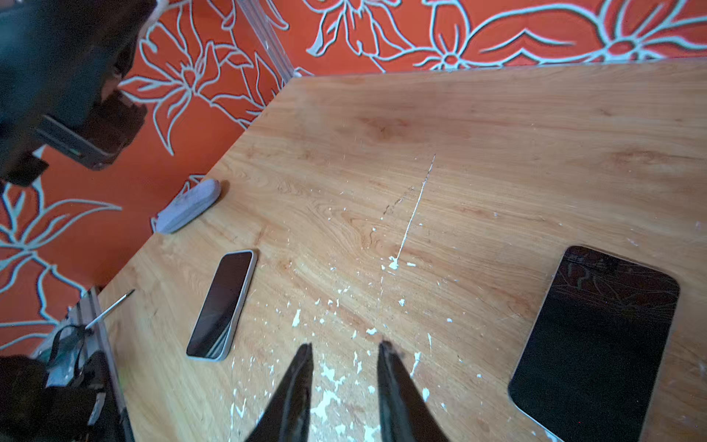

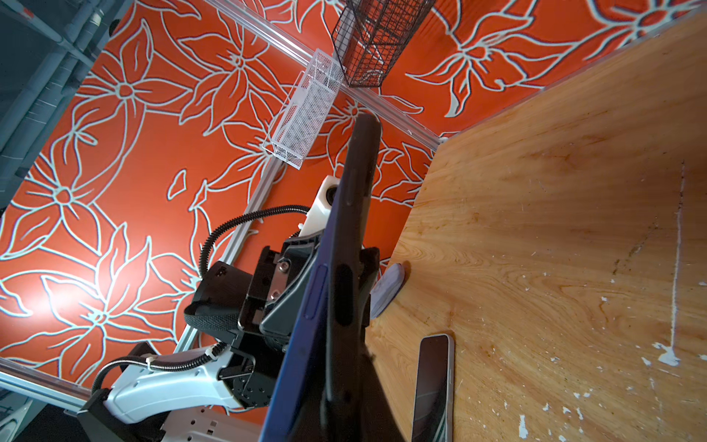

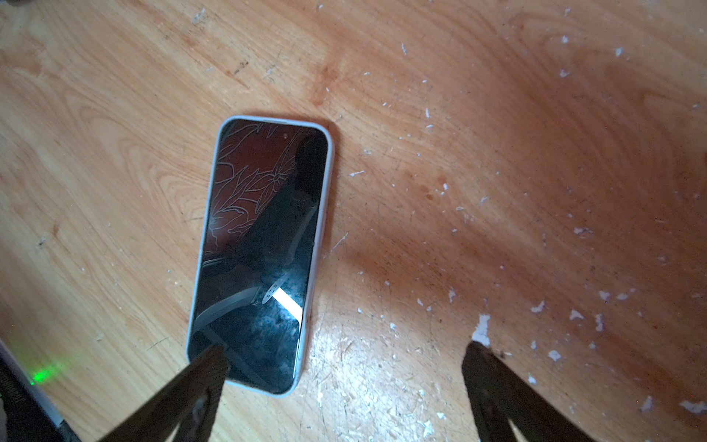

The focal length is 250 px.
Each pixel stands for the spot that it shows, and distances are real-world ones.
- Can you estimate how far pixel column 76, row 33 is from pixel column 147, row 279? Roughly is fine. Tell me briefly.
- Estimated: 18 centimetres.
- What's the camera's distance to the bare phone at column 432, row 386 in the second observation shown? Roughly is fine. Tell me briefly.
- About 38 centimetres from the camera.
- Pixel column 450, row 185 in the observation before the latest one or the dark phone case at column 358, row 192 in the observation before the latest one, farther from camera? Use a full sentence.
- Pixel column 450, row 185 in the observation before the latest one is the farther one.
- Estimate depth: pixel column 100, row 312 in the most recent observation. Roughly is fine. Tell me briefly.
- Somewhere near 17 centimetres.
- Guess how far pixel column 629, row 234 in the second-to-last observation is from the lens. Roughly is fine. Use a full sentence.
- The camera is 25 centimetres from pixel column 629, row 234 in the second-to-last observation.
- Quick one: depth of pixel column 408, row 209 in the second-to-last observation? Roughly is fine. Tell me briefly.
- Looks like 82 centimetres.
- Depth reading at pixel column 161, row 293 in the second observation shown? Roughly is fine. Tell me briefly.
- That's 66 centimetres.
